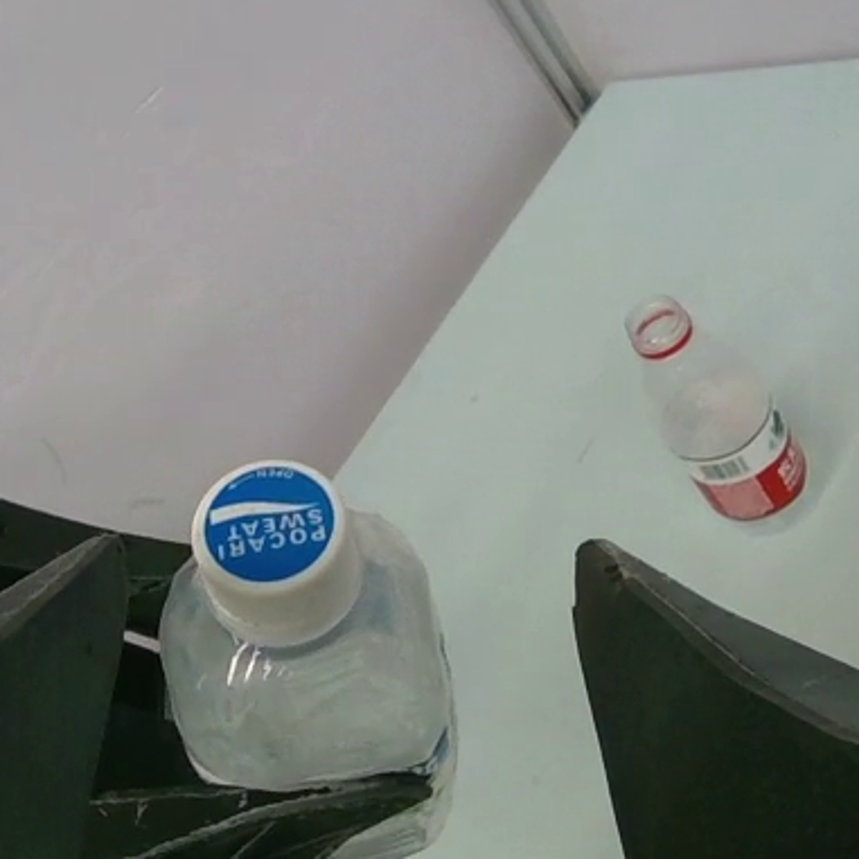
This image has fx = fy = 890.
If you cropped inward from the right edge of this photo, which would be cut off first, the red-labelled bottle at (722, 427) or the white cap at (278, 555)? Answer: The red-labelled bottle
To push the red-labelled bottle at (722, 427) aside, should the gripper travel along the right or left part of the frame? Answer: Right
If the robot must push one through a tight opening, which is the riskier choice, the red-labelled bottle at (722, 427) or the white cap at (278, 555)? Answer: The red-labelled bottle
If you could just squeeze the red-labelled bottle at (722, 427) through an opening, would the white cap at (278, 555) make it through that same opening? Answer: Yes
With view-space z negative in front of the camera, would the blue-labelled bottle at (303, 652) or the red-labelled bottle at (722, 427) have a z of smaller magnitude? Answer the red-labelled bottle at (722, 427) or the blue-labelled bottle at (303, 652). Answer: The blue-labelled bottle
